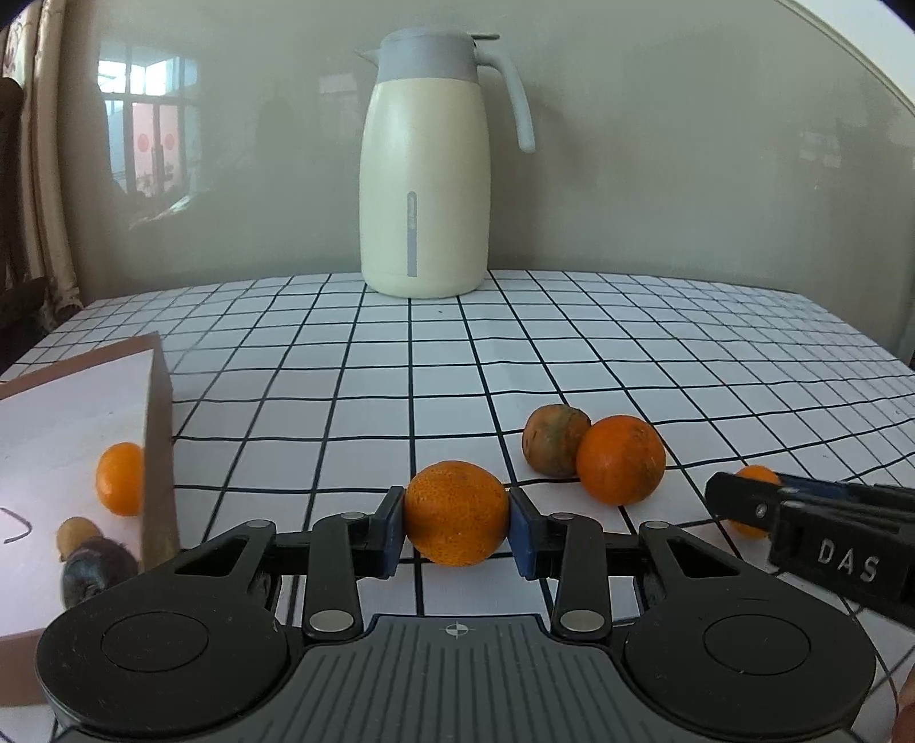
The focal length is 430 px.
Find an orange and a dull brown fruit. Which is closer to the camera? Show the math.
Orange: at (456, 506), depth ≈ 12.6 cm
Dull brown fruit: at (554, 432), depth ≈ 19.2 cm
Depths: 12.6 < 19.2
Answer: orange
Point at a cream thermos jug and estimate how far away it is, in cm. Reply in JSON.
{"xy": [424, 166], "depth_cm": 34.0}
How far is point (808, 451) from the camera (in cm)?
21.4
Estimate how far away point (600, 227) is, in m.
0.51
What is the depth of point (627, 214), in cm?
50.4
